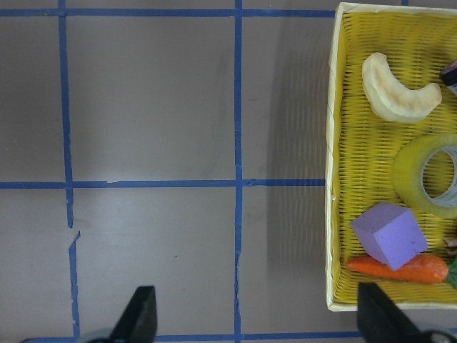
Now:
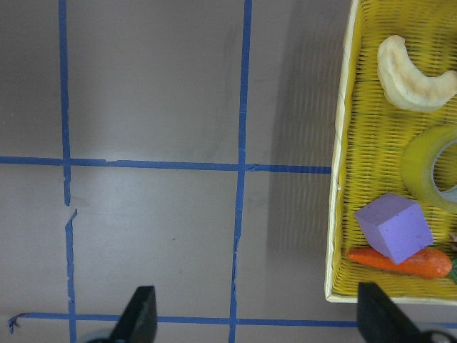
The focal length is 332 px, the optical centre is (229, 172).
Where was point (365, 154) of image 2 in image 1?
[356, 165]
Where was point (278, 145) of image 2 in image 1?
[273, 160]
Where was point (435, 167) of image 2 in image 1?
[424, 175]
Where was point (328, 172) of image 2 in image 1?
[322, 184]
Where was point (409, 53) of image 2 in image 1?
[391, 69]
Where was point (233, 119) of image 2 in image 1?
[229, 137]
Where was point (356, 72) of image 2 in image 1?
[343, 88]
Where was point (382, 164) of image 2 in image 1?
[373, 174]
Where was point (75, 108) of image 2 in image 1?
[76, 133]
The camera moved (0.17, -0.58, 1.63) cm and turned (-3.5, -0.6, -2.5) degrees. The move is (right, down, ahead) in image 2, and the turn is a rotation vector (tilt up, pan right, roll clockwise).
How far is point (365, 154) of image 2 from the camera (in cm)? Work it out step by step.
In image 1: (356, 165)
Lens distortion: small
Corrected for the turn = (356, 165) rotated by (3.5, 0.6, 2.5) degrees = (361, 150)
Shift in x = 361 - 365 = -4 px, too small to triangulate
Estimated depth ≈ 46.2 cm
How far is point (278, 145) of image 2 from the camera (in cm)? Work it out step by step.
In image 1: (273, 160)
Lens distortion: small
Corrected for the turn = (273, 160) rotated by (3.5, 0.6, 2.5) degrees = (278, 142)
Shift in y = 142 - 145 = -3 px, too small to triangulate
Estimated depth ≈ 46.6 cm
